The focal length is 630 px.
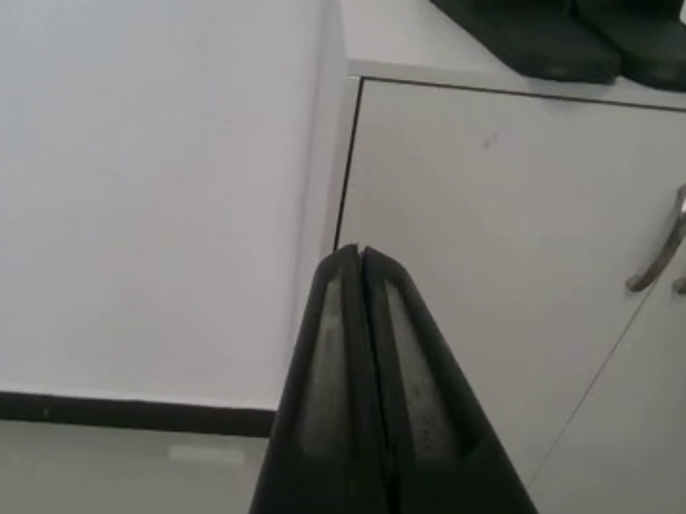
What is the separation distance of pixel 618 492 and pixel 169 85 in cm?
59.2

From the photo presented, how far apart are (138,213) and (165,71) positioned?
0.16 m

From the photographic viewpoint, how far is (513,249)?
1.355ft

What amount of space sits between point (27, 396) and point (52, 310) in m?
0.17

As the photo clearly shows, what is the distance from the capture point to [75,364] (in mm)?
808

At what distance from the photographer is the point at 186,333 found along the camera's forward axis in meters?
0.78

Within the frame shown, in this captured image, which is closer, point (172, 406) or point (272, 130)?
point (272, 130)

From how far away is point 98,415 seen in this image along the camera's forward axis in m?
0.86

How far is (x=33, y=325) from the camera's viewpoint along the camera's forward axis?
762 millimetres

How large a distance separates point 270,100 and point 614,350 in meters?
0.38

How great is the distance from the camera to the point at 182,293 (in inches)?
29.30

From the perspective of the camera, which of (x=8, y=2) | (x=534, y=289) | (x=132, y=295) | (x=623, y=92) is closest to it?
(x=623, y=92)

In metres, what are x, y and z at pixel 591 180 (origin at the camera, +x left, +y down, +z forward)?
(-0.147, -0.045, 0.384)

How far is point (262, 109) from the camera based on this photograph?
612 millimetres

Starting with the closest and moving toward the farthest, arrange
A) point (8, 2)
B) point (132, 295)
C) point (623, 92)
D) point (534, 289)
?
point (623, 92), point (534, 289), point (8, 2), point (132, 295)

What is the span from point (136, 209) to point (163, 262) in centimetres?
7.5

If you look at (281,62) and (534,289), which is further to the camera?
(281,62)

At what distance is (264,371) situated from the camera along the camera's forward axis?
834 millimetres

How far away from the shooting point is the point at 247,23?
0.57 m

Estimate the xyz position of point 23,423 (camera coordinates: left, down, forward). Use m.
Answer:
(0.459, 0.238, 0.858)

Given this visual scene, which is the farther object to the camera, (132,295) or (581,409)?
(132,295)

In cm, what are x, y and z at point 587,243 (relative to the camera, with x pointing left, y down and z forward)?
(-15.7, -0.9, 41.5)

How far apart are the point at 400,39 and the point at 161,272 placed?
465mm
